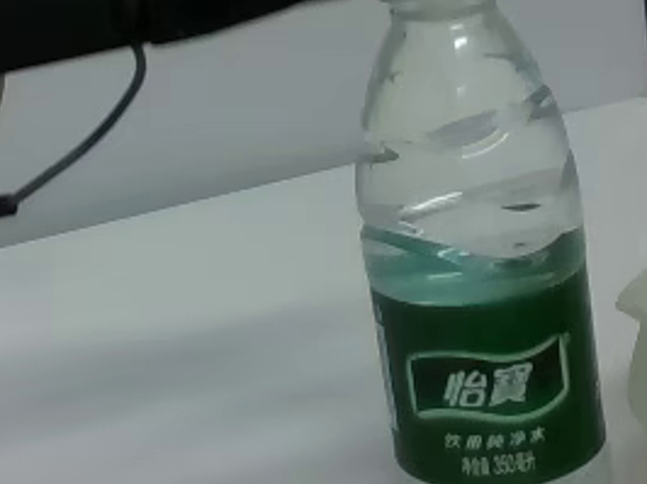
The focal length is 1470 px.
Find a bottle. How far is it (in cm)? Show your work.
Position in the image: (468, 181)
Edge pixels: (366, 254), (581, 231)
Apparent size = sqrt((581 - 366)**2 + (254 - 231)**2) = 216 px
Real size ~ 5.8 cm
Depth = focal length * real size / apparent size = 1470 * 5.8 / 216 = 39.5 cm
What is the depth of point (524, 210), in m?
0.380
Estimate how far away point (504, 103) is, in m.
0.381
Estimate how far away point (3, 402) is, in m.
0.577
